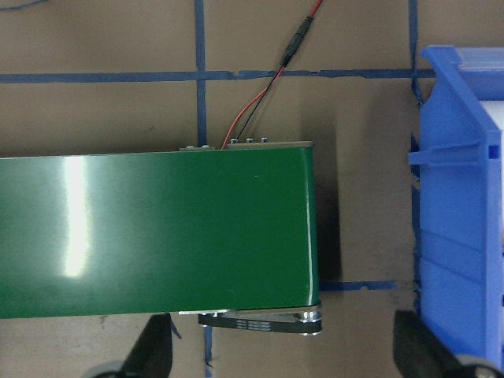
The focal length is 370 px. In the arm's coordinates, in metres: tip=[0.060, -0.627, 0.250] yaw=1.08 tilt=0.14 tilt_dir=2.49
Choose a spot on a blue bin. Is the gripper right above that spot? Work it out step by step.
Blue bin: pixel (459, 155)
Where the gripper would land: (263, 256)
Offset right in the picture ~ 0.168 m
Offset up in the picture ~ 0.086 m
Picture right, in the arm's axes = (cos(yaw), sin(yaw)) = (cos(1.08), sin(1.08)) = (0.471, 0.882)
Picture up, in the arm's axes = (-sin(yaw), cos(yaw)) = (-0.882, 0.471)
Move = offset right * picture right + offset up * picture up = 0.168 * (0.471, 0.882) + 0.086 * (-0.882, 0.471) = (0.003, 0.189) m
Goal = tip + move = (0.060, -0.627) + (0.003, 0.189) = (0.063, -0.438) m
Length of the move = sqrt(0.003**2 + 0.189**2) = 0.189 m
Lined up (within 0.02 m)? 0.189 >= 0.02, so no
